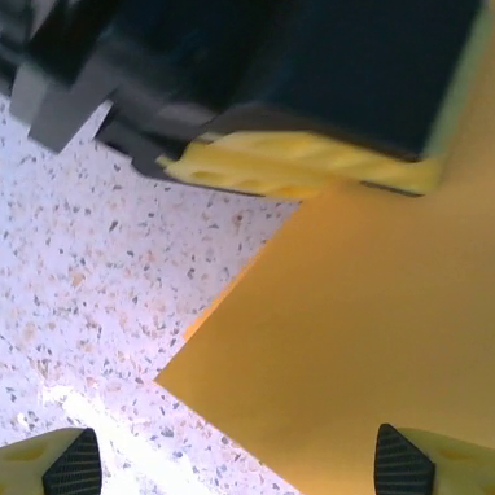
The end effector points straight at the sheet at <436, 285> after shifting 5.2cm to the right and 0.9cm up.
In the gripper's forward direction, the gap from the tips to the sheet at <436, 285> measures 4.9cm.
